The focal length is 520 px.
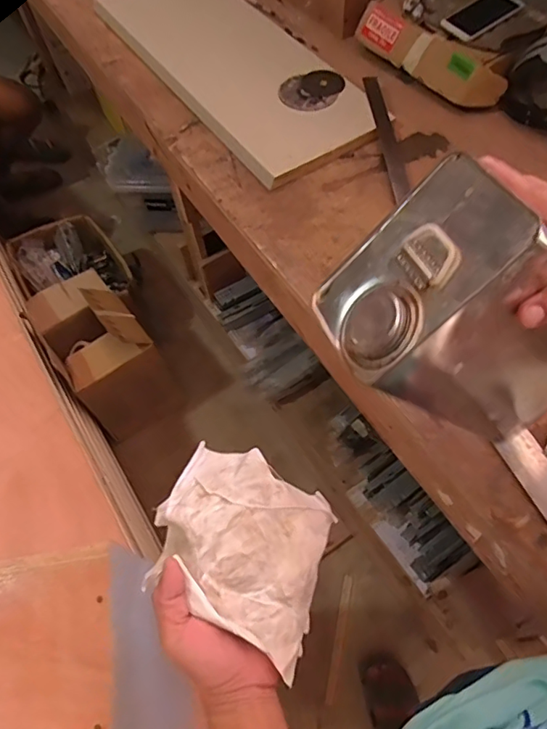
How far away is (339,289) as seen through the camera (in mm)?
412

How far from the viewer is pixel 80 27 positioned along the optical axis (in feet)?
3.363

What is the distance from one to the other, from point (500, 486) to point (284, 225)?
0.459m

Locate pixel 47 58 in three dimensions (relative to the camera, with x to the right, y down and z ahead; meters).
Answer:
(-0.737, -1.000, 1.767)

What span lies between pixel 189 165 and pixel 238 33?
11.79 inches

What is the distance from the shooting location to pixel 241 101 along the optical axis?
0.875m

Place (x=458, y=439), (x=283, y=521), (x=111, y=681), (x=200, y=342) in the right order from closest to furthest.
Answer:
1. (x=283, y=521)
2. (x=111, y=681)
3. (x=458, y=439)
4. (x=200, y=342)

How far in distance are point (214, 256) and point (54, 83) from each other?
118.1 centimetres

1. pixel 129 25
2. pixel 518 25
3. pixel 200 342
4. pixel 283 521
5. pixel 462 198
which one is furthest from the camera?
pixel 200 342

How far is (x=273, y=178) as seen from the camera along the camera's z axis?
0.798m

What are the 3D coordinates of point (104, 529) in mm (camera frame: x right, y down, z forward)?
(-304, 299, 950)

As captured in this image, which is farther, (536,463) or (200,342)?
(200,342)

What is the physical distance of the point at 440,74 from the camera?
0.881 metres

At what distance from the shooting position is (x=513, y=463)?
57.1 centimetres

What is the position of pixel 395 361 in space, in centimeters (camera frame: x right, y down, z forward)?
(8.4, -0.2, 35.9)

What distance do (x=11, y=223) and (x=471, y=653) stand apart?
1797mm

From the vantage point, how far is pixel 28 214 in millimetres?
1778

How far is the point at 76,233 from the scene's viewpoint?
1.512 metres

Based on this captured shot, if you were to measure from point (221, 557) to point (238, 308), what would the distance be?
90.6 centimetres

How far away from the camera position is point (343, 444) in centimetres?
118.4

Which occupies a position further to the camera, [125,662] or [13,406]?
[13,406]

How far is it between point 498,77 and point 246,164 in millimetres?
424

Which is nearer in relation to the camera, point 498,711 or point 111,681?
point 498,711
